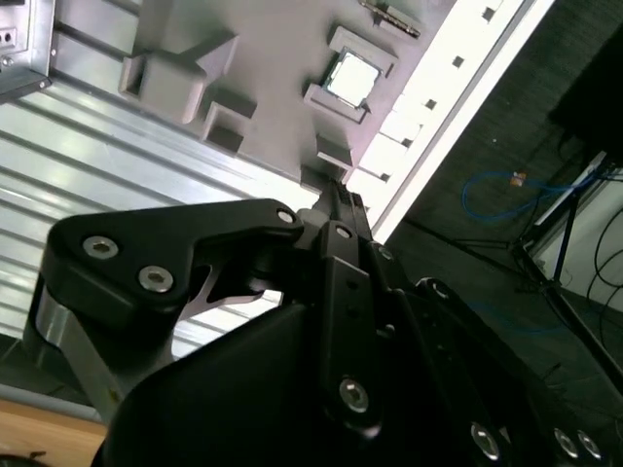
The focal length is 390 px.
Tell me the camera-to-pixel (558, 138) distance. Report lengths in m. 1.24 metres
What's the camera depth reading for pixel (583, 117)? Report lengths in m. 1.14 metres
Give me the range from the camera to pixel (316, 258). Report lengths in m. 0.11 metres
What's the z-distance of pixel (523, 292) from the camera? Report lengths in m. 1.56 metres
